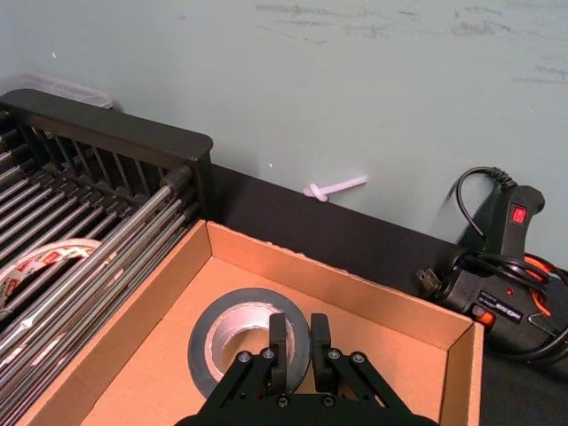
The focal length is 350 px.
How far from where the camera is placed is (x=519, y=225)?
23.6cm

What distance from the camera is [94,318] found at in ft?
0.661

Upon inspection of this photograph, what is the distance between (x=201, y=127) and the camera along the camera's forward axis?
1.239ft

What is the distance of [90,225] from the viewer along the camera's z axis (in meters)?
0.311

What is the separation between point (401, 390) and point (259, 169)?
24.7 centimetres

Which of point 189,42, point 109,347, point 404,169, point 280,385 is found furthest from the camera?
point 189,42

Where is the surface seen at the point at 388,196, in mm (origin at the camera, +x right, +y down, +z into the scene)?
(93, -20, 318)

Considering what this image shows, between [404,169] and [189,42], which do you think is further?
[189,42]

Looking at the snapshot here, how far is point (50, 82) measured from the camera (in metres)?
0.434

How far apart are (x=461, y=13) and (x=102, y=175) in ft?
1.057

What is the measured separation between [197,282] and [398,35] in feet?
0.752

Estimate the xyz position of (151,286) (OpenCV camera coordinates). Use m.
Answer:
(-0.088, 0.044, 0.228)

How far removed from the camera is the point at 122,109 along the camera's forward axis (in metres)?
0.422

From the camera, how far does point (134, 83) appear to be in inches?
15.08

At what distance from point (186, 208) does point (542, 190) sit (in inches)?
10.33

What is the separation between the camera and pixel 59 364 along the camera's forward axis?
186mm

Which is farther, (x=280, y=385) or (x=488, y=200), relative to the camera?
(x=488, y=200)

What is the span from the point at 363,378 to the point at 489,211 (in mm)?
200

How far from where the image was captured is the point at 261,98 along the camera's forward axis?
317mm

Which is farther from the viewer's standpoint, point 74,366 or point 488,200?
point 488,200

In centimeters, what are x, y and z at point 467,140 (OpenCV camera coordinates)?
(13.3, -5.7, 25.4)

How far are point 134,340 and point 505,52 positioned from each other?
29.5cm

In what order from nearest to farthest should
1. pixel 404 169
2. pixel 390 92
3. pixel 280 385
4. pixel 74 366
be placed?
pixel 280 385 < pixel 74 366 < pixel 390 92 < pixel 404 169
